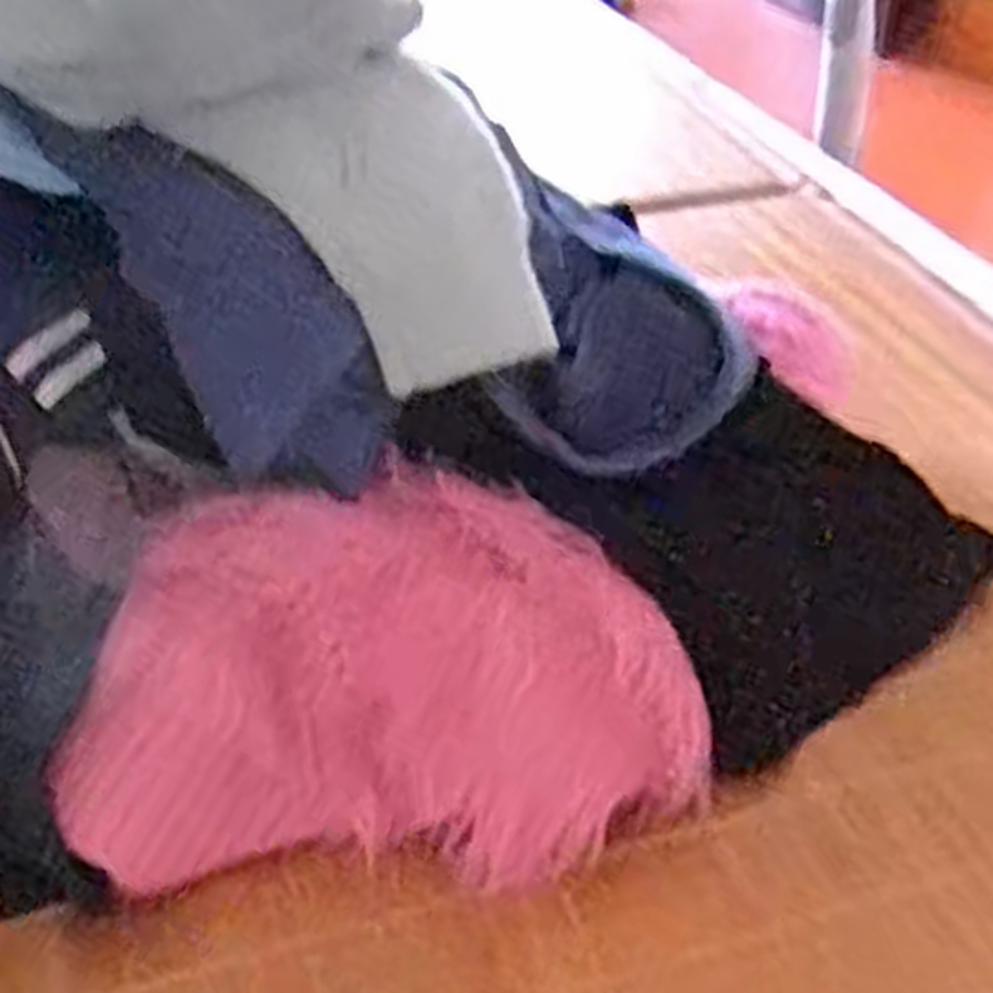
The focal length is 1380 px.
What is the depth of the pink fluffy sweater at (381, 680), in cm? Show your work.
Endpoints: (60, 747), (710, 734)
Physical size ≈ 28.0 cm
Size in the image = sqrt((710 - 60)^2 + (747 - 734)^2) = 650 px
Depth = focal length * physical size / size in the image = 1380 * 28.0 / 650 = 59.4 cm
